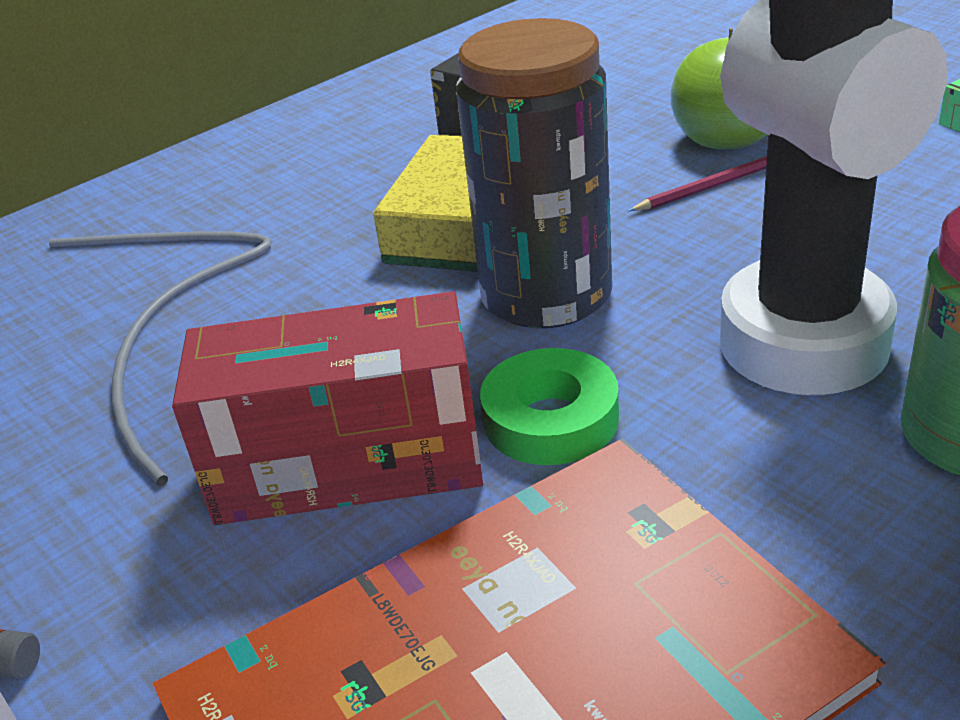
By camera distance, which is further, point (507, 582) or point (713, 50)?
point (713, 50)

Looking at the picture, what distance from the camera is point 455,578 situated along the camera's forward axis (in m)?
0.459

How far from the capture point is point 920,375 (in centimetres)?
48.4

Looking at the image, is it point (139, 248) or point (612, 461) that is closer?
point (612, 461)

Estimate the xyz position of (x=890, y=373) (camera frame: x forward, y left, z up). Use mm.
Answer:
(556, -209, -7)

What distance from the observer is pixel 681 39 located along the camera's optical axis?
3.040 feet

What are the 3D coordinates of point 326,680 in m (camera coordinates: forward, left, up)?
(0.424, 0.059, -0.124)

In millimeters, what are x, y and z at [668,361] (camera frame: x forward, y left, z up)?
(582, -100, -1)

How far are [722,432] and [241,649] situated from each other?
0.247 metres

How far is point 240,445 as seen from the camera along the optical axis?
0.489 metres

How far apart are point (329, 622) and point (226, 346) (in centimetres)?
13.7

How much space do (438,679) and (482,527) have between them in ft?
0.263

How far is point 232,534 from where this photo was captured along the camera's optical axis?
51.1 cm

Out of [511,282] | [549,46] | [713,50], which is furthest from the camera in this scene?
[713,50]

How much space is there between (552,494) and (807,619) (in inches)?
4.84

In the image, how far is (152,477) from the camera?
542 millimetres

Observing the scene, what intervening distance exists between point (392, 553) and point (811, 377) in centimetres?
22.1

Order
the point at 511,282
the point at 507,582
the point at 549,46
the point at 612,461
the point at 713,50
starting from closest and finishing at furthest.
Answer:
1. the point at 507,582
2. the point at 612,461
3. the point at 549,46
4. the point at 511,282
5. the point at 713,50

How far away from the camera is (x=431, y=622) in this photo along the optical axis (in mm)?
442

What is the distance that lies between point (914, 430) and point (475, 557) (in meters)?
0.209

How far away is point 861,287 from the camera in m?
0.543

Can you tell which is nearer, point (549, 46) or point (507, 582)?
point (507, 582)

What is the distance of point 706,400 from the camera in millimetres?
554
